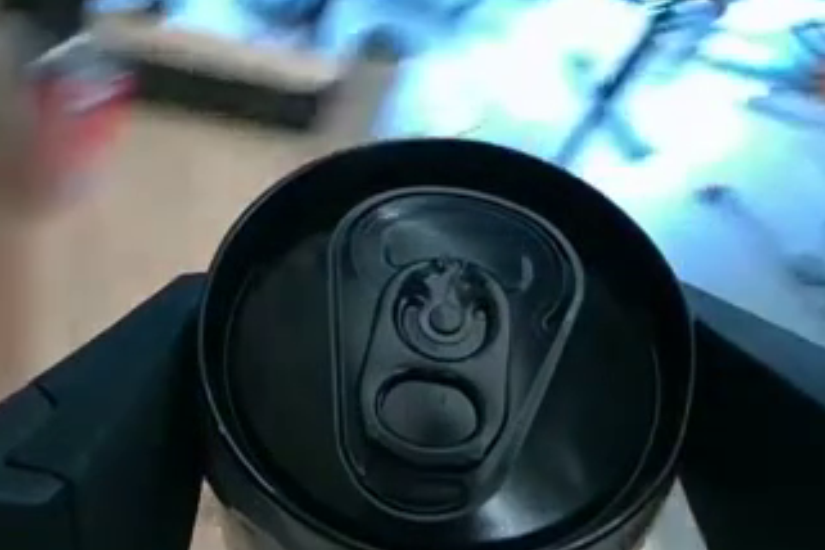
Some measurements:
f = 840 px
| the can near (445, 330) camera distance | 9 centimeters |
